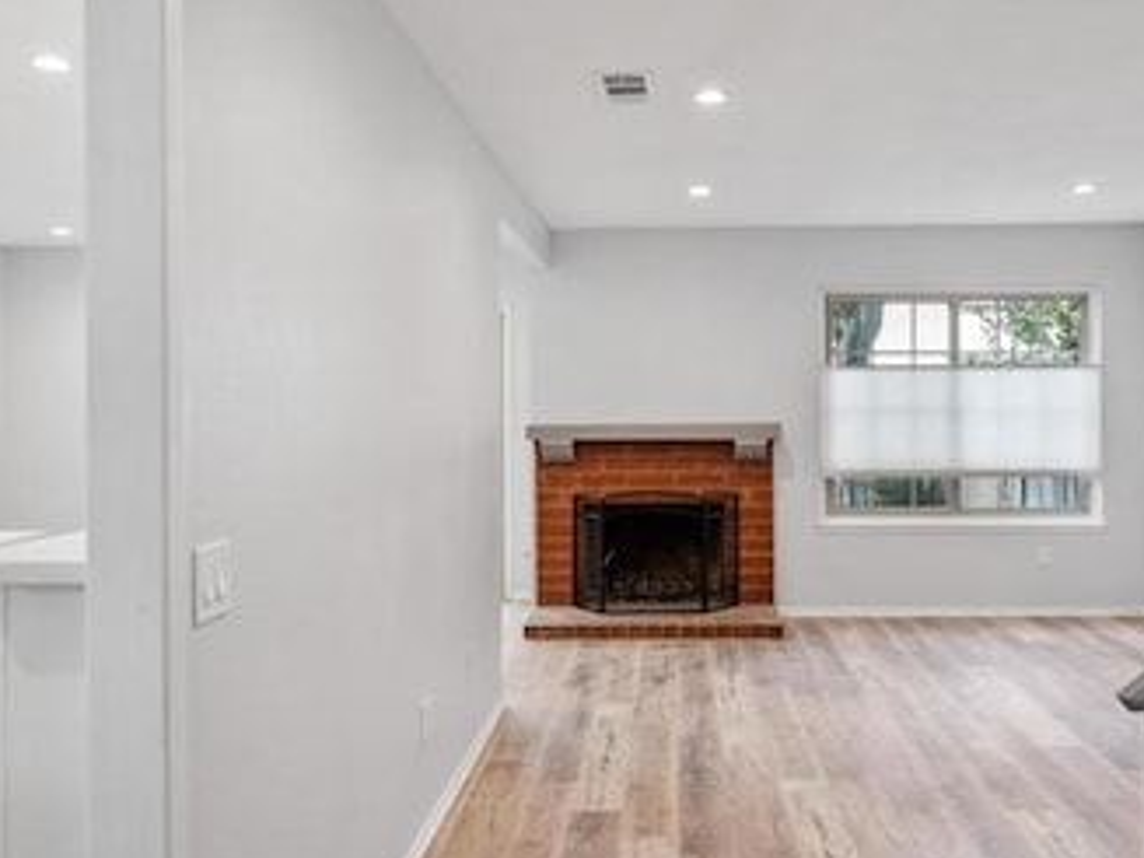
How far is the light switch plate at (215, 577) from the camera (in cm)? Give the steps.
Endpoints: (212, 541), (213, 622)
Actual size ≈ 13.4 cm
Size in the image = √((213 - 212)² + (622 - 541)²) = 81 px
Focal length ≈ 1030 px
Distance from the camera = focal length × actual size / size in the image = 1030 × 13.4 / 81 = 170.4 cm
